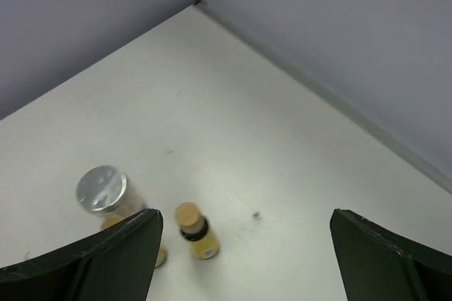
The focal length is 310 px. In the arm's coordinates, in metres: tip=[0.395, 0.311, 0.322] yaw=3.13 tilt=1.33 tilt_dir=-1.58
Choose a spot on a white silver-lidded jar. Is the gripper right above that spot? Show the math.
White silver-lidded jar: at (104, 191)
Going straight down, the gripper lands at: (247, 290)
Offset right in the image ≈ -0.162 m
Offset up in the image ≈ 0.089 m
Image right, in the arm's axes = (cos(yaw), sin(yaw)) = (cos(3.13), sin(3.13)) = (-1.000, 0.012)
Image up, in the arm's axes = (-sin(yaw), cos(yaw)) = (-0.012, -1.000)
Move = offset right × image right + offset up × image up = -0.162 × (-1.000, 0.012) + 0.089 × (-0.012, -1.000) = (0.161, -0.091) m
Target = tip + move = (0.395, 0.311) + (0.161, -0.091) = (0.556, 0.220) m
Length of the move = √(0.161² + (-0.091)²) = 0.185 m
Lined up (within 0.02 m)? 0.185 ≥ 0.02, so no
